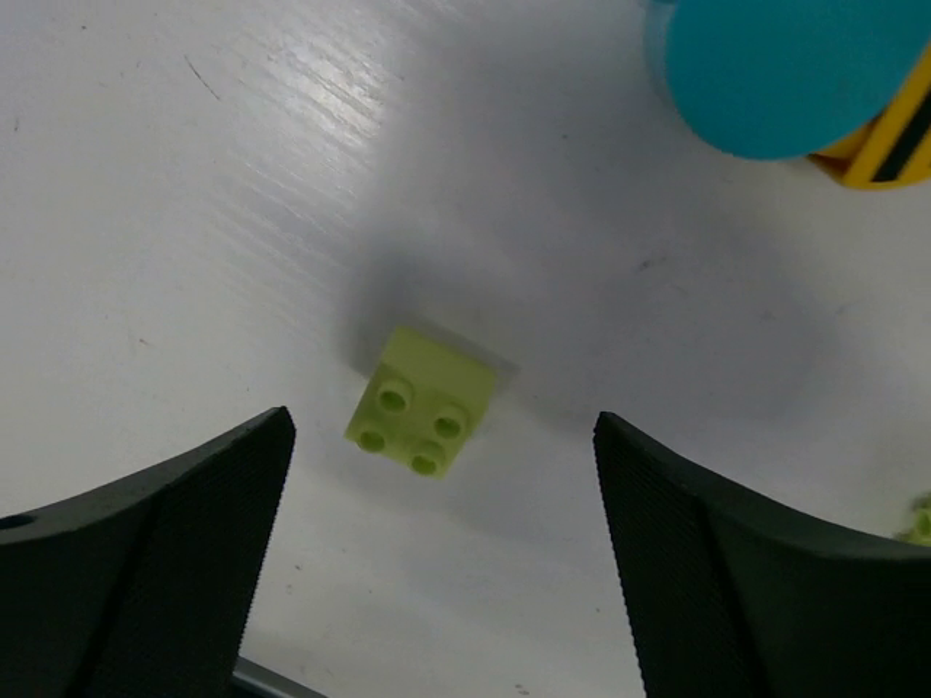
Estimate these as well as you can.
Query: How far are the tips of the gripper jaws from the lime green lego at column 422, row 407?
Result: The gap between the jaw tips and the lime green lego at column 422, row 407 is about 0.006 m.
